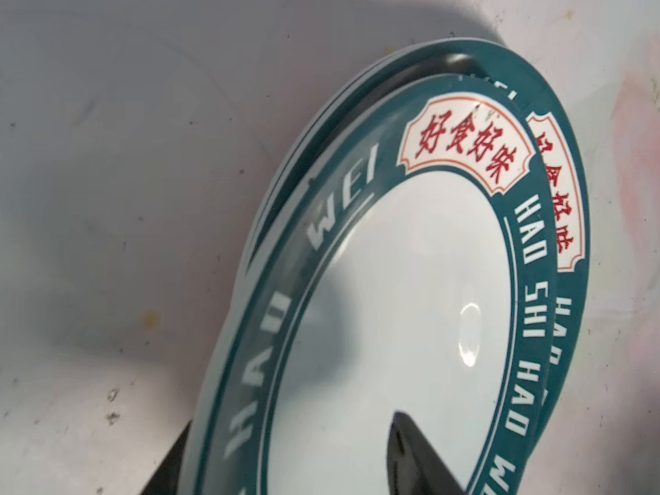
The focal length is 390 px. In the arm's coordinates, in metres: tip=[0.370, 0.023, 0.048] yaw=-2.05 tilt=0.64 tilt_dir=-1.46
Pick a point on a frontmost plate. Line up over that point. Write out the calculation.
Frontmost plate: pixel (396, 307)
Going straight down, the gripper lands at: (231, 361)
Gap right in the picture ≈ 0.055 m
Gap up in the picture ≈ 0.011 m
Picture right, in the arm's axes = (cos(yaw), sin(yaw)) = (cos(-2.05), sin(-2.05)) = (-0.461, -0.887)
Picture up, in the arm's axes = (-sin(yaw), cos(yaw)) = (0.887, -0.461)
Move = gap right × picture right + gap up × picture up = 0.055 × (-0.461, -0.887) + 0.011 × (0.887, -0.461) = (-0.016, -0.054) m
Goal = tip + move = (0.370, 0.023) + (-0.016, -0.054) = (0.354, -0.031) m
Length of the move = √((-0.016)² + (-0.054)²) = 0.056 m
Lined up before the move (within 0.02 m)? 0.056 ≥ 0.02, so no
